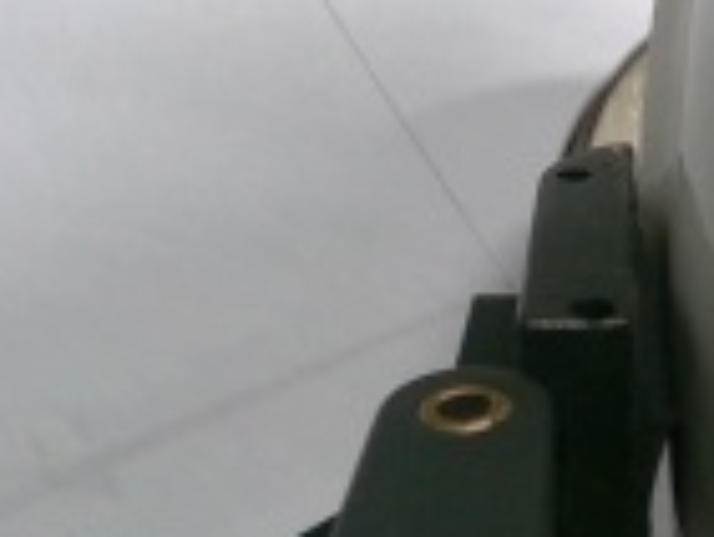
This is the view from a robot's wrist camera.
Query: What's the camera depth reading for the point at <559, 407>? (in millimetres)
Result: ~84 millimetres.
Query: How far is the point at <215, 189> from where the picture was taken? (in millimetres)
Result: ~204 millimetres.
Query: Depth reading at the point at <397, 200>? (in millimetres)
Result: ~219 millimetres.
